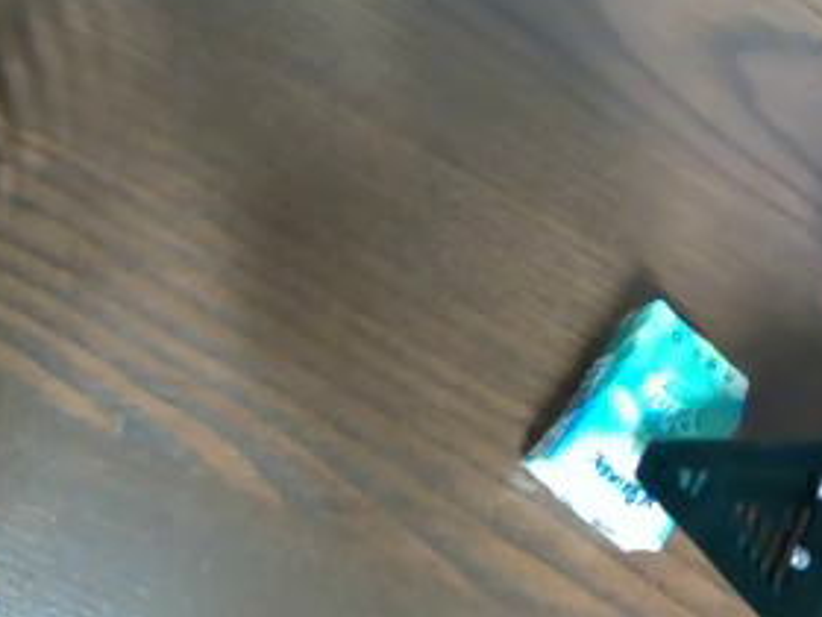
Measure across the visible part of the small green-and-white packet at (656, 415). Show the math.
True span ~ 7.6 cm
Opposite edges: (582, 518), (709, 345)
Apparent span = sqrt((709 - 582)**2 + (518 - 345)**2) = 215 px
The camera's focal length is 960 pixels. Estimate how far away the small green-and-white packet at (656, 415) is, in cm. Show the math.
Depth = focal length * true span / apparent span = 960 * 7.6 / 215 = 33.9 cm
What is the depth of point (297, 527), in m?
0.324
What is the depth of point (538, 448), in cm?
34.2
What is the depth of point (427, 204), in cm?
36.4
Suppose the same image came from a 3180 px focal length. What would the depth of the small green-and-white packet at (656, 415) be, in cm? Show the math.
Depth = focal length * true span / apparent span = 3180 * 7.6 / 215 = 112.4 cm
